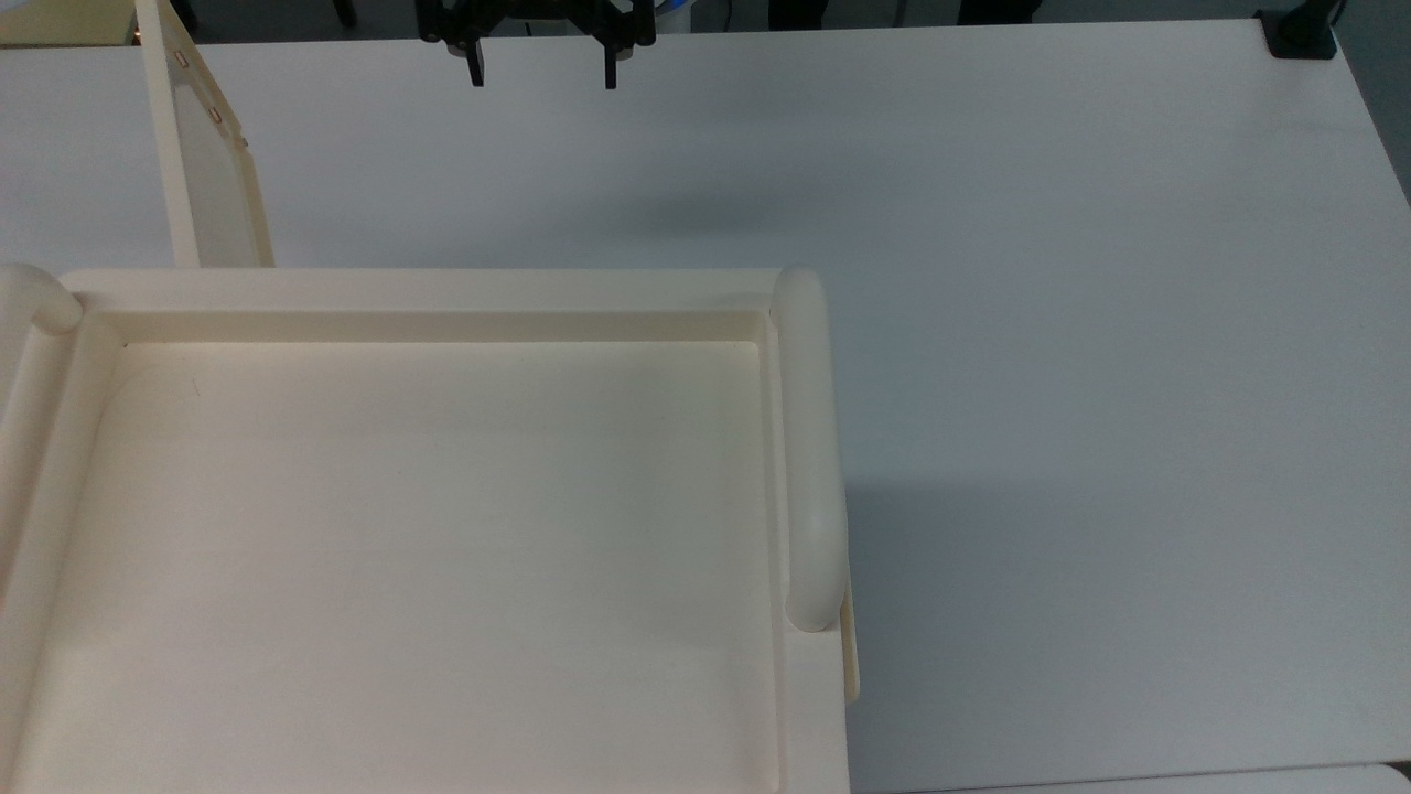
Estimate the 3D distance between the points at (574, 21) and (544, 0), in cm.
2.2
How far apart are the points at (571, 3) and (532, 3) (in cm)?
2.6
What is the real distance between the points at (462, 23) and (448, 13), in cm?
1.6
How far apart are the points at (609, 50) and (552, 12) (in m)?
0.048
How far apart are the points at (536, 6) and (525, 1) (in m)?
0.007
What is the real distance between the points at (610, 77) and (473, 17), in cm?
10.0
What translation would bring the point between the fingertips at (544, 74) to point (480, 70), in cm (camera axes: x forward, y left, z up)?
-1.8, 4.0, -0.3
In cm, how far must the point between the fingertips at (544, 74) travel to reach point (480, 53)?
4.5
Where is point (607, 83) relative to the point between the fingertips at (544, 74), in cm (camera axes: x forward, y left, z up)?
-0.5, -4.5, -0.8
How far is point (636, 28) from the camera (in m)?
0.627
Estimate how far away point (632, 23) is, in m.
0.636
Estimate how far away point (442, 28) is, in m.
0.627
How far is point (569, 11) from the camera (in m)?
0.605
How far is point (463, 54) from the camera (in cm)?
65.0
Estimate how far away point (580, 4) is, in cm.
60.4
